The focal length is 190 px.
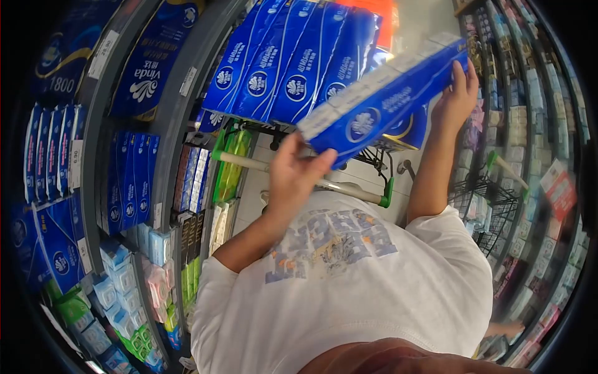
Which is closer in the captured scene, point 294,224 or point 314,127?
point 314,127

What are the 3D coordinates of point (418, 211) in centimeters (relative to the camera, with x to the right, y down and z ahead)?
(22.4, 4.3, 32.6)

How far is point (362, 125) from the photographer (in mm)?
222

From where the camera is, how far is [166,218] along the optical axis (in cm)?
56.3

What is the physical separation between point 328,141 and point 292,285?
0.183 m

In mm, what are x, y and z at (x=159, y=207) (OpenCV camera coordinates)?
(-494, 62, 517)

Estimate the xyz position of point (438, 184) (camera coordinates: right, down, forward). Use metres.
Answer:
(0.235, -0.009, 0.274)

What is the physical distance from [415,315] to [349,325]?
0.231 ft

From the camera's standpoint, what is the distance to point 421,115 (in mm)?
351

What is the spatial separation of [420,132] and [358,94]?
0.808ft

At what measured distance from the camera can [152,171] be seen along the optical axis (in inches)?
20.19

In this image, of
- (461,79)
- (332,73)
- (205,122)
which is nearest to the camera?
(461,79)

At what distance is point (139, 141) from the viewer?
0.402m

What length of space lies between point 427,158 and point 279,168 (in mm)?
253

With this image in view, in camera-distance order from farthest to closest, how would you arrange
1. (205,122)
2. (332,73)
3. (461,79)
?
(205,122)
(332,73)
(461,79)

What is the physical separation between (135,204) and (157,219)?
10.7 centimetres

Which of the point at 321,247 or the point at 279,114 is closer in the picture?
the point at 321,247

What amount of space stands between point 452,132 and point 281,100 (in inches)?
11.70

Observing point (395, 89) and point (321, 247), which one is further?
point (321, 247)

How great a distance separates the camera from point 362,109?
0.208 m

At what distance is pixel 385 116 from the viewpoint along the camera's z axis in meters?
0.225

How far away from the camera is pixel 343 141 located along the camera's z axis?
0.234 m

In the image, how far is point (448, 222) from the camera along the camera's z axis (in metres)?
0.256
